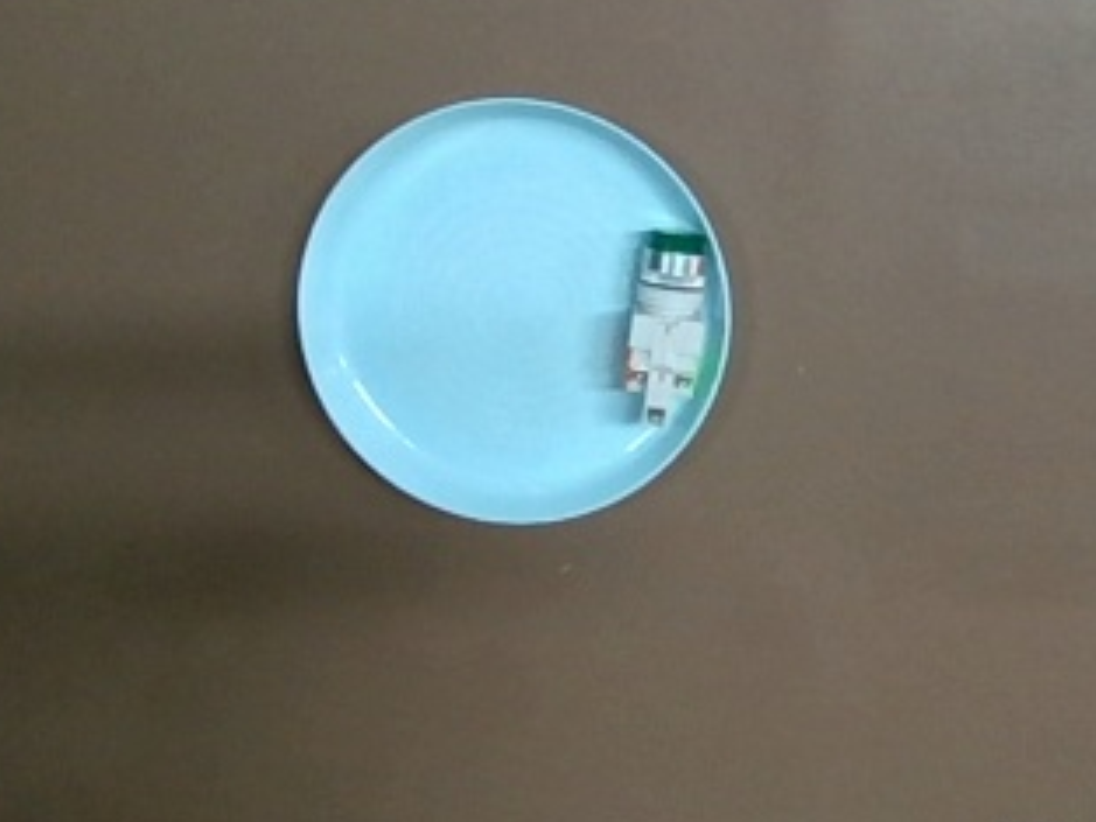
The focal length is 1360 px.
To fit around the round blue plate at (470, 260), the fingers should spread 19 centimeters.
Seen from the camera, the round blue plate at (470, 260) lies at a depth of 59 centimeters.
